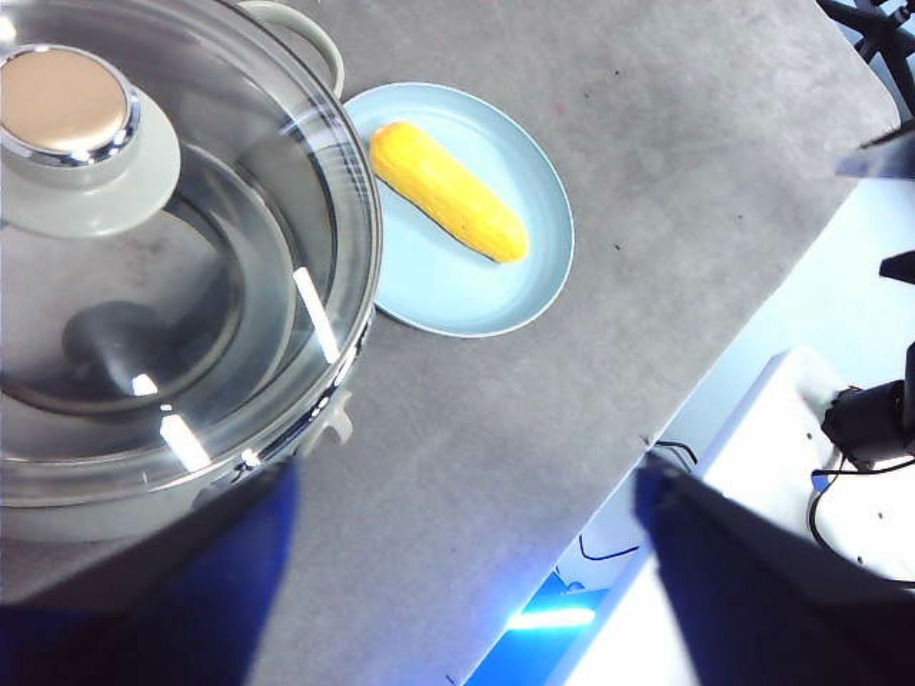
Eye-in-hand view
Query: Sorting the lid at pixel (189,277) and the yellow ribbed corn by pixel x in ascending order, which comes first, the lid or the yellow ribbed corn? Return JSON.
Result: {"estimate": "the lid"}
Query: If this photo were mirrored top-to-bottom, would the yellow ribbed corn appear on the left or right of the lid? Return JSON.
Result: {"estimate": "right"}
Query: Which of the yellow ribbed corn or the lid would a wiper moving downward from the image's top border reach sooner? Return JSON.
Result: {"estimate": "the yellow ribbed corn"}
